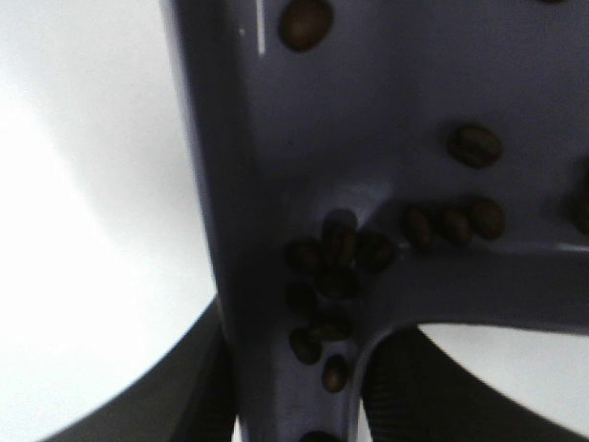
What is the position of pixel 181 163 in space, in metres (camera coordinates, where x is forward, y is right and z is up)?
(0.116, -0.028, 0.014)

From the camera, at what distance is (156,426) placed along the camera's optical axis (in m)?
0.066

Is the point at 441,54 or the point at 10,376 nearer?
the point at 441,54

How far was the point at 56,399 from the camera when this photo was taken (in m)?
0.197

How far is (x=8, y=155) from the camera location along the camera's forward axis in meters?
0.125

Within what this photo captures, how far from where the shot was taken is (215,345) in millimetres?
91

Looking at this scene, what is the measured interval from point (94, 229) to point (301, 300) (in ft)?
0.204

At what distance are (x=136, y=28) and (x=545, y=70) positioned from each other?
0.084 metres

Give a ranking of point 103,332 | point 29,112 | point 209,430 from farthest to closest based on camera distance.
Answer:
point 103,332, point 29,112, point 209,430

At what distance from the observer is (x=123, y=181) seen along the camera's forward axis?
121 mm

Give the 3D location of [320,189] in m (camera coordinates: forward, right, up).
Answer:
(0.108, 0.006, 0.007)

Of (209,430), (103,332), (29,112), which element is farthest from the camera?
(103,332)

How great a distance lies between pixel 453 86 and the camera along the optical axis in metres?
0.094

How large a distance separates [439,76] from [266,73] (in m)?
0.035

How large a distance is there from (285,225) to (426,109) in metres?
0.042

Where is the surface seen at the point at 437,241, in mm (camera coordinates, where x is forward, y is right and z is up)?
(111, 34, -5)

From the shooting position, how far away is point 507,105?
94 millimetres

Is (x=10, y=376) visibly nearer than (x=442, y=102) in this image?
No

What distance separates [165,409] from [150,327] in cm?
8.9

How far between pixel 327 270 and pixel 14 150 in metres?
0.087

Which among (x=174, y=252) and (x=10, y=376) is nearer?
(x=174, y=252)

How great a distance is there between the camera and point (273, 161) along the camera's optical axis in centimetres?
10.6

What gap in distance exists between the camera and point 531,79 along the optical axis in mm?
92
